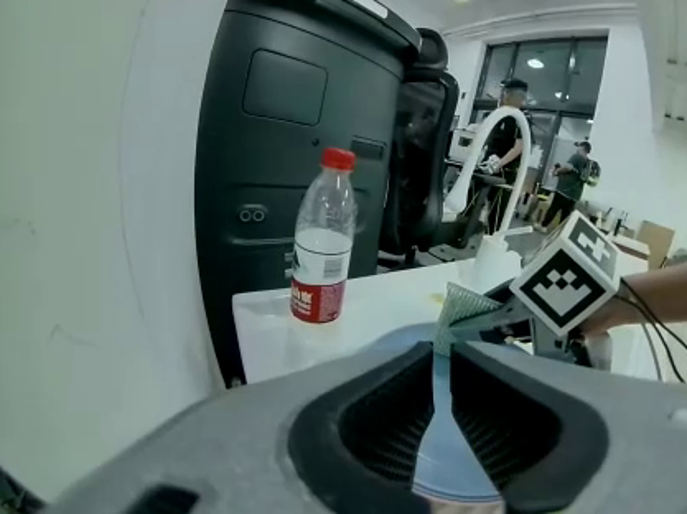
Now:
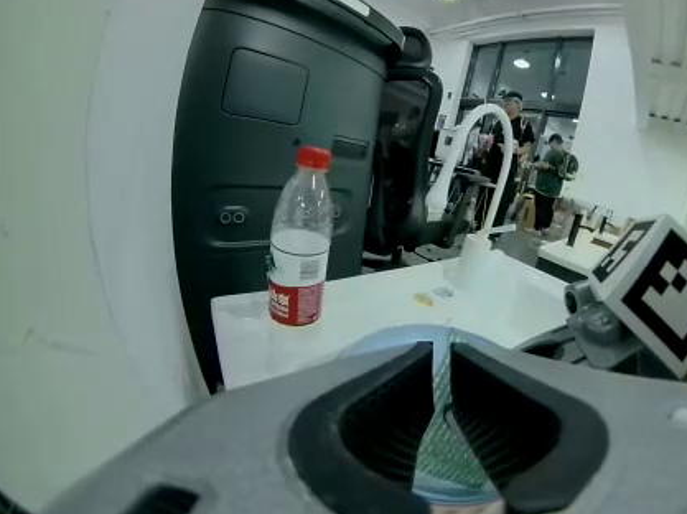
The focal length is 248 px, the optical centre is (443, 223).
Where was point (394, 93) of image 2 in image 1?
[410, 94]
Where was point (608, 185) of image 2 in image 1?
[623, 187]
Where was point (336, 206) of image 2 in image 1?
[357, 206]
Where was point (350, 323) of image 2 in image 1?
[367, 321]
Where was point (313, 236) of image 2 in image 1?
[337, 236]
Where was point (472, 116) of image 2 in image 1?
[491, 118]
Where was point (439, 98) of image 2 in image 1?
[455, 99]
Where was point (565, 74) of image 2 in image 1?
[580, 75]
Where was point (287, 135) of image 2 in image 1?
[307, 136]
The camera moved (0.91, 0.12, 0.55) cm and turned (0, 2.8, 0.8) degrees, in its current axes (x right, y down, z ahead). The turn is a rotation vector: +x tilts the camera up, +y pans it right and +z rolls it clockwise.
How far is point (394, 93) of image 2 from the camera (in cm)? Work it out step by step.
Match in image 1: (410, 94)
Lens distortion: too large to triangulate
Depth: about 83.3 cm
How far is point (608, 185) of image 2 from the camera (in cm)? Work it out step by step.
Match in image 1: (623, 187)
Lens distortion: too large to triangulate
Depth: about 406.5 cm
